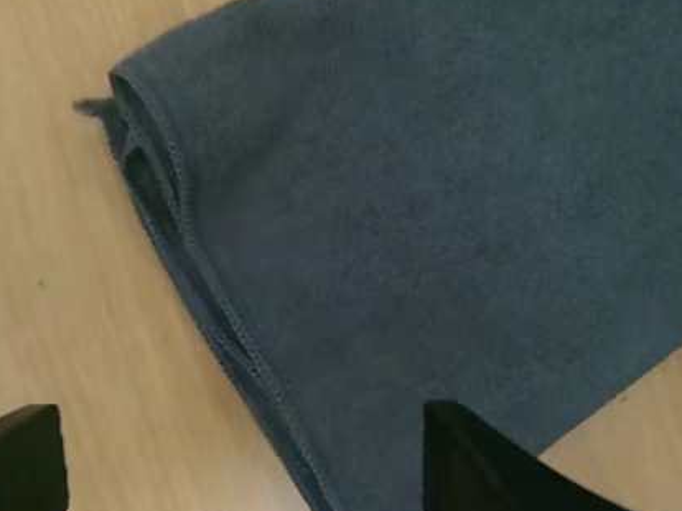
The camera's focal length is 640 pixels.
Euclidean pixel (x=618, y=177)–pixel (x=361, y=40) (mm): 117
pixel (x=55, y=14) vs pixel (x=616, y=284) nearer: pixel (x=55, y=14)
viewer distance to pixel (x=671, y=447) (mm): 258
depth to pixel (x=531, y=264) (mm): 241
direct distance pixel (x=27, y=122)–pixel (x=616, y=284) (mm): 221
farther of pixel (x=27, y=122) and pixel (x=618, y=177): pixel (x=618, y=177)
